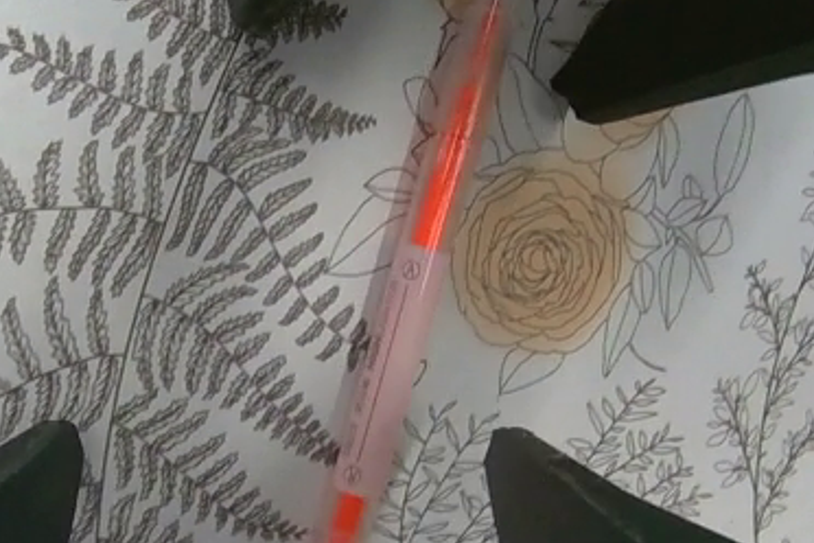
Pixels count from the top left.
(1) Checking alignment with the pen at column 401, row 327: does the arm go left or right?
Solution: right
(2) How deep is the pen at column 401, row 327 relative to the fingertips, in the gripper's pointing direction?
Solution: 2.8 cm
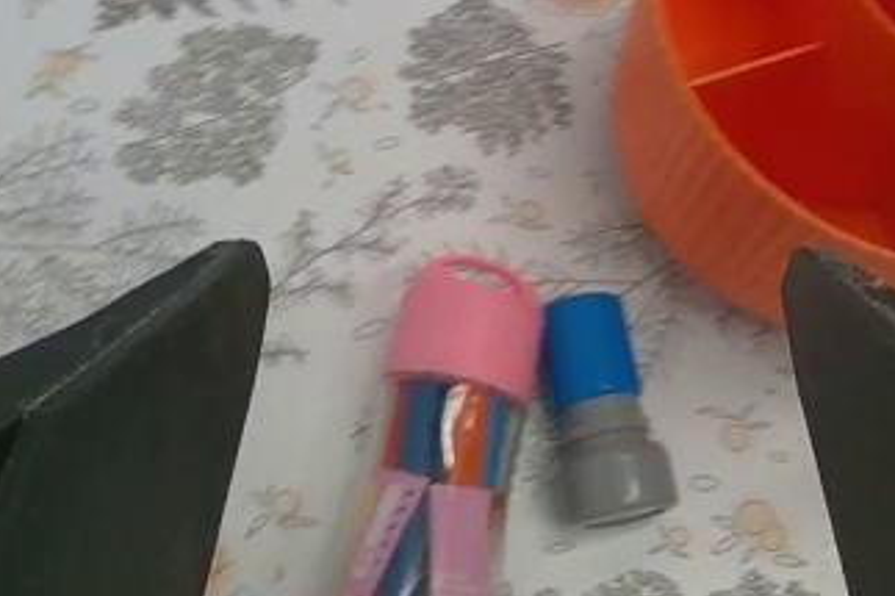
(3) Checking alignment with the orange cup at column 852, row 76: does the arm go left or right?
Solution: right
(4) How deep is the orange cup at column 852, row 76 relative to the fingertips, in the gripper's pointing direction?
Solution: 11.4 cm
